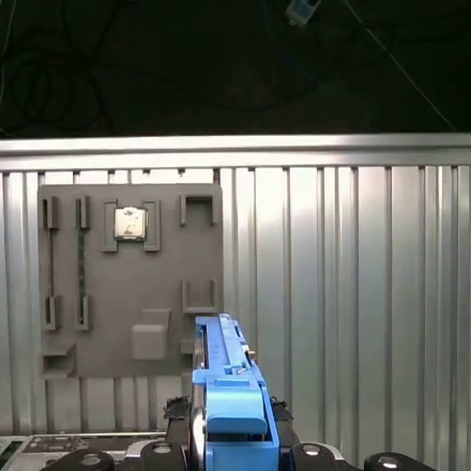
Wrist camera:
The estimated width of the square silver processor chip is 34 millimeters.
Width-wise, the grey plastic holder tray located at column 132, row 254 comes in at 200 millimeters.
